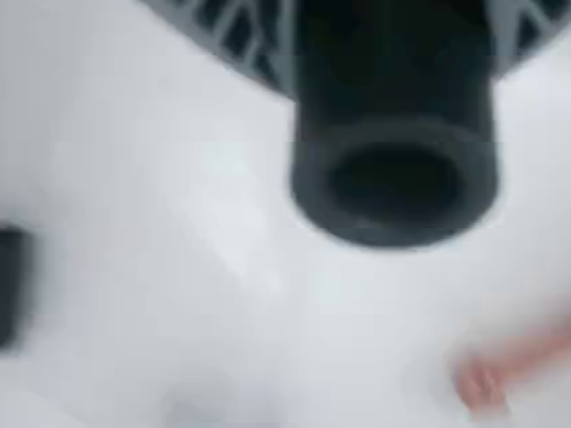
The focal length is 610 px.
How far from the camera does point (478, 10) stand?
0.116 meters

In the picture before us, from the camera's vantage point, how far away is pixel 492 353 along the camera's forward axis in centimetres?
28.5

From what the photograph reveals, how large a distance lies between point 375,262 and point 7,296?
0.647 ft

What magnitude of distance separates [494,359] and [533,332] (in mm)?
23

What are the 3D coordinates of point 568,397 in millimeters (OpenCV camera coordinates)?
(128, 83, 269)

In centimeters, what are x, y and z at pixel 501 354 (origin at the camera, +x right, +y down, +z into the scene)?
(10.2, 6.7, 28.4)

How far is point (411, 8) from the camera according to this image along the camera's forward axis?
10.9 cm

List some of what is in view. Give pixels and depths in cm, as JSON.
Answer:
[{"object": "black sleeve", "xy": [390, 76], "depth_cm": 10.4}]

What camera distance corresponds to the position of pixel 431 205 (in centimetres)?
12.3

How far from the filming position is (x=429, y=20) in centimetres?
10.8

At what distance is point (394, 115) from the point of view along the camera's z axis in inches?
4.04

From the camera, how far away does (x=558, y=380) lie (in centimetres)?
27.3

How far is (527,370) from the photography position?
278 millimetres
